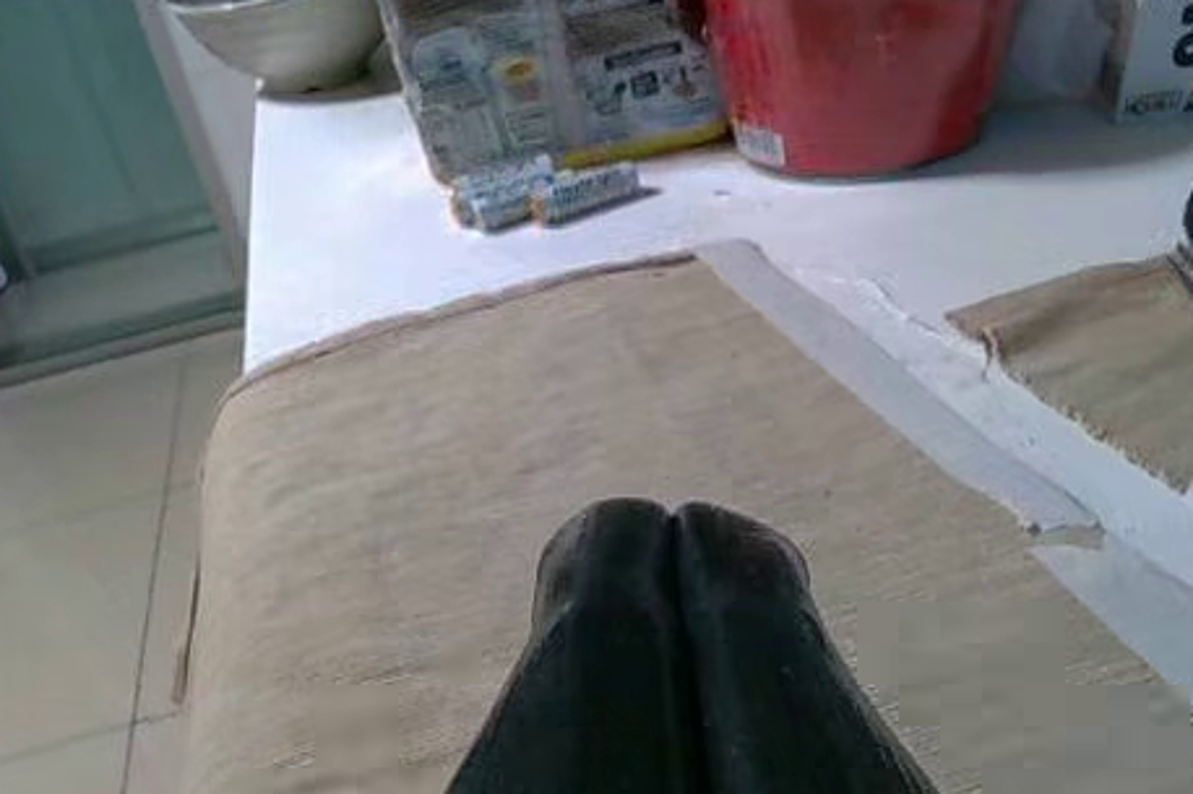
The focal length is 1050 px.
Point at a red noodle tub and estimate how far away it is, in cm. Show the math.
Pixel: (858, 27)
Edge pixels: (719, 73), (1017, 7)
Size in pixels = √((1017 − 719)² + (73 − 7)²) = 305 px
Real size ≈ 11.5 cm
Depth = focal length × real size / size in pixels = 1050 × 11.5 / 305 = 39.6 cm
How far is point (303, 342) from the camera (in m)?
0.37
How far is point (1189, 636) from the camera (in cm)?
20.5
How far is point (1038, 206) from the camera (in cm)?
37.6
